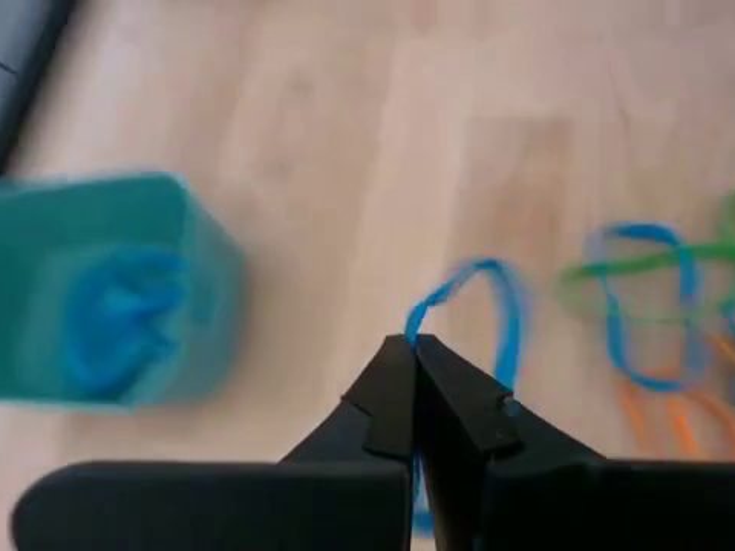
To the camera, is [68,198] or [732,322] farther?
[68,198]

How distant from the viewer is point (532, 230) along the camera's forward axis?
0.733 ft

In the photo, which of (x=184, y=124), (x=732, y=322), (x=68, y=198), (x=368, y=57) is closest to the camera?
(x=732, y=322)

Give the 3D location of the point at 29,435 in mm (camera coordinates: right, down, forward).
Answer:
(-185, 87, 267)

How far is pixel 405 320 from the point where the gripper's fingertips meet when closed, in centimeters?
11.8

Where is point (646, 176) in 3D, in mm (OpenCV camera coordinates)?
(122, -43, 216)

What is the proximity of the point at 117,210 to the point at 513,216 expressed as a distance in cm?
19.3

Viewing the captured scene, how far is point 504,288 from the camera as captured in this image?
219 millimetres

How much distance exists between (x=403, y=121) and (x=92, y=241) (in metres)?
0.185

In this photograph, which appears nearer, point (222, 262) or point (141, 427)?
point (222, 262)

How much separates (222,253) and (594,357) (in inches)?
6.47

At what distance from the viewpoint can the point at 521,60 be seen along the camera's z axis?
252mm

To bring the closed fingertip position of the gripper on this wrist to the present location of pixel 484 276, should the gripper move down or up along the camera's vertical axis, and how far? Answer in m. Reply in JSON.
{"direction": "up", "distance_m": 0.020}

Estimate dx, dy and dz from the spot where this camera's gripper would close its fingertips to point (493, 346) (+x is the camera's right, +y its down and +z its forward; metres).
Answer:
(0.044, 0.010, 0.103)

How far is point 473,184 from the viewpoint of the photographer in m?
0.238

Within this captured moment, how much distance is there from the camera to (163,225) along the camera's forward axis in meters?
0.255

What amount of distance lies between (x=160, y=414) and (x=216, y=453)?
4.0cm

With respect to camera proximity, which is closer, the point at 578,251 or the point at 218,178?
the point at 578,251

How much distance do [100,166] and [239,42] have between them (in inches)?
4.70

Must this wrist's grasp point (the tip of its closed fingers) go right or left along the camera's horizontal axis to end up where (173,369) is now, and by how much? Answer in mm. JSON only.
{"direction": "left", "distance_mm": 84}

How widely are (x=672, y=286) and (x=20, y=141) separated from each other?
1.317 feet

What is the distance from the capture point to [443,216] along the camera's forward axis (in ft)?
0.780

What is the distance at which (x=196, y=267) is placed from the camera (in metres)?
0.200

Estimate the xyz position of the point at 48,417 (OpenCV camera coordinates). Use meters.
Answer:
(-0.174, 0.077, 0.267)

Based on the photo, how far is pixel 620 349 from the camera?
19.8 cm

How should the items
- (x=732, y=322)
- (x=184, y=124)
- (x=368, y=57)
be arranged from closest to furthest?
(x=732, y=322), (x=368, y=57), (x=184, y=124)

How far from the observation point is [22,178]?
335mm
